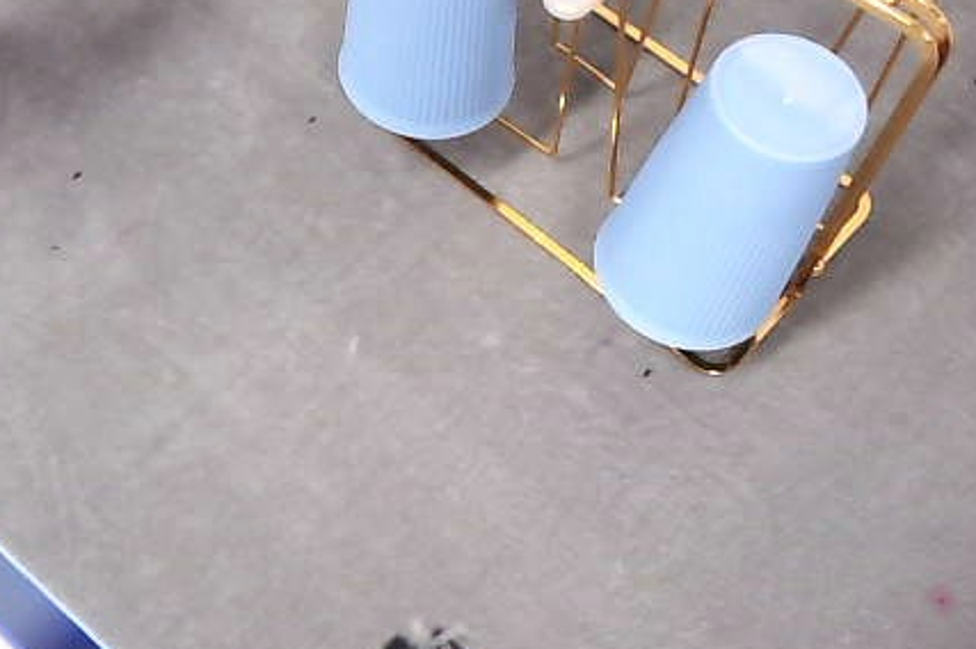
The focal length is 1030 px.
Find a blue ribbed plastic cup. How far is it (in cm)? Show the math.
Location: (700, 247)
Opposite edges: (644, 332), (830, 53)
Span in pixels = sqrt((830 - 644)^2 + (332 - 53)^2) = 335 px
Real span: about 12.4 cm
Depth = focal length * real span / span in pixels = 1030 * 12.4 / 335 = 38.1 cm
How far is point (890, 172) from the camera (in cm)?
50.8
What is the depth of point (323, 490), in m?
0.461
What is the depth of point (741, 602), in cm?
44.2
